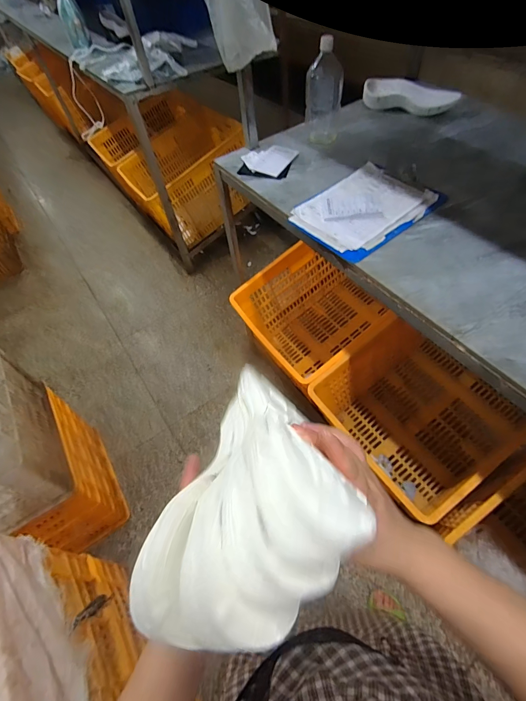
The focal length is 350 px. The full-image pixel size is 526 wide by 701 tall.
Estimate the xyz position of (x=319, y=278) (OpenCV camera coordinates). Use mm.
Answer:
(253, -323, 1540)

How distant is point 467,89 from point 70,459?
2.306 m

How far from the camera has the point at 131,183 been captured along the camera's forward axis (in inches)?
81.37

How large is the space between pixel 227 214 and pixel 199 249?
1.091 metres

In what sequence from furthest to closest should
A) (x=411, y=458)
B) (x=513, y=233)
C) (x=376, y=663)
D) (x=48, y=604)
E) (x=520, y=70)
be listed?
1. (x=520, y=70)
2. (x=411, y=458)
3. (x=513, y=233)
4. (x=48, y=604)
5. (x=376, y=663)

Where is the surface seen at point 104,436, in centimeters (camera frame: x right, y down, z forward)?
(-70.6, 38.3, 154.8)

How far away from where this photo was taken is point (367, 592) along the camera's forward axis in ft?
3.648

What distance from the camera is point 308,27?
159.2 cm

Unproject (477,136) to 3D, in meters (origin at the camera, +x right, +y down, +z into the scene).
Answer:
(0.591, -0.592, 0.943)

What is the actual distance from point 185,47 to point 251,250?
1.048 m

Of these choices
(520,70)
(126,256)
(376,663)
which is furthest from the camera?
(126,256)

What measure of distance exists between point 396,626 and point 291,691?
26.6 cm

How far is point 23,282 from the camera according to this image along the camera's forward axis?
2.295 meters

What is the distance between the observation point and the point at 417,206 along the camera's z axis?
0.769m

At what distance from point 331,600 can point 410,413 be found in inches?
27.36

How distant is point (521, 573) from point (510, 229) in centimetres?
98.4

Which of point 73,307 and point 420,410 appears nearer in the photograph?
point 420,410

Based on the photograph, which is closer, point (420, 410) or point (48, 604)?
point (48, 604)

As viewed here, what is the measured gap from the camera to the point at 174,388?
1.648 m

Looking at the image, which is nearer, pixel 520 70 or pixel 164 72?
pixel 164 72

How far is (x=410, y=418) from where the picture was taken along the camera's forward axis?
4.333 feet

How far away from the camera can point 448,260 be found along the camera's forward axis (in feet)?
2.175

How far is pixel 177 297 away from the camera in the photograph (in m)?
2.049
